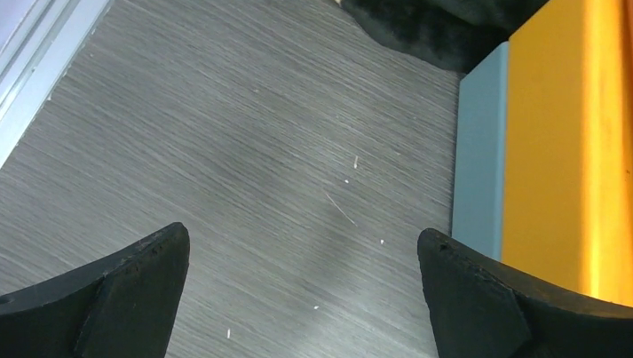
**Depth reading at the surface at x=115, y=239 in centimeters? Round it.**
29 centimetres

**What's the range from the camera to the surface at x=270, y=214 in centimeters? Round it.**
30 centimetres

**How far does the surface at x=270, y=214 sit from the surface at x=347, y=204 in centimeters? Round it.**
6 centimetres

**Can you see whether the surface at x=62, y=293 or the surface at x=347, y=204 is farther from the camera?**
the surface at x=347, y=204

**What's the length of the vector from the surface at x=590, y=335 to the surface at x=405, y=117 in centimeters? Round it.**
28 centimetres

